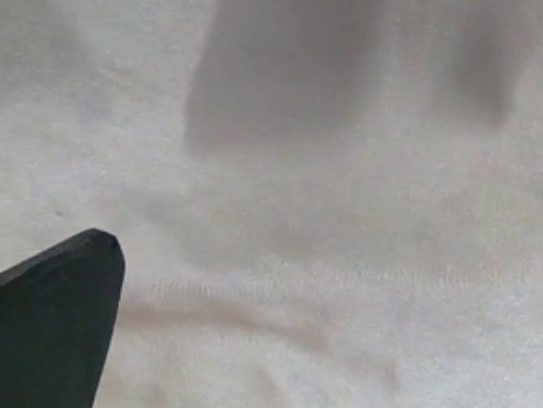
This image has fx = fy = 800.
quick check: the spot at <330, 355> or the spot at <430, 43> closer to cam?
the spot at <430, 43>
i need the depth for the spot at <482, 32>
151 mm
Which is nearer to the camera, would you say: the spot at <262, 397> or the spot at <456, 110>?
the spot at <456, 110>
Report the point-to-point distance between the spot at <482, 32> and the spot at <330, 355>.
100 mm
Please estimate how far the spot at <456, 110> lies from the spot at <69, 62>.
79 mm
